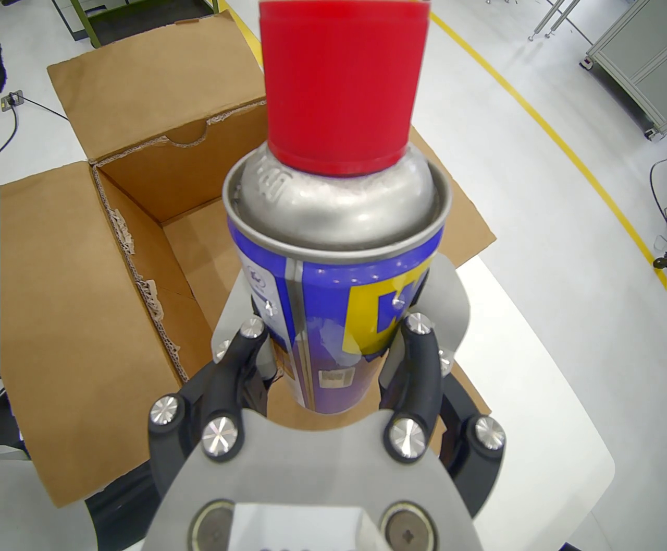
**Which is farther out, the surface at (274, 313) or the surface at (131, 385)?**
The surface at (131, 385) lies farther out.

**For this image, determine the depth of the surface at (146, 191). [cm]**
Looks like 33.9 cm.

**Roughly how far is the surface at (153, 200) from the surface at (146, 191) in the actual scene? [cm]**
Somewhere around 2.3 cm.

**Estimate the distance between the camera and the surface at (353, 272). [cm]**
The camera is 6.4 cm from the surface at (353, 272).

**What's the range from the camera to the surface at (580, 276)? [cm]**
The surface at (580, 276) sits about 119.9 cm away.

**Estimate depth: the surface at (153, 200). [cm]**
About 36.0 cm from the camera.

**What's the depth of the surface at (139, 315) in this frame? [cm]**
Approximately 22.4 cm.

